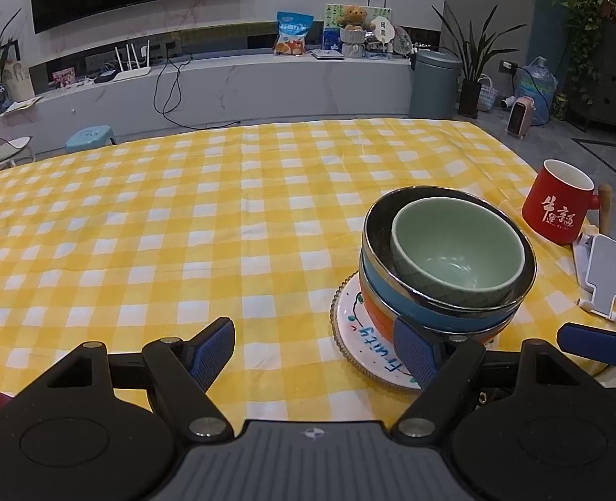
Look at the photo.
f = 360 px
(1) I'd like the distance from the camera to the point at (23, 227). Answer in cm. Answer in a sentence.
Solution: The estimated depth of the point at (23, 227) from the camera is 41 cm.
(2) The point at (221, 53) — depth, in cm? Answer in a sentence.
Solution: The z-distance from the camera to the point at (221, 53) is 168 cm.
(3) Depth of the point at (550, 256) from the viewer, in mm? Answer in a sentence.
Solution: Seen from the camera, the point at (550, 256) lies at a depth of 372 mm.
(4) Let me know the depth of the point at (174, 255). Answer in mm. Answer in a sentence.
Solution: The depth of the point at (174, 255) is 374 mm.
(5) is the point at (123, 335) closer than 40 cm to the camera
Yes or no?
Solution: yes
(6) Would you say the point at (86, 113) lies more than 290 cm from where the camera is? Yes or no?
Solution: no
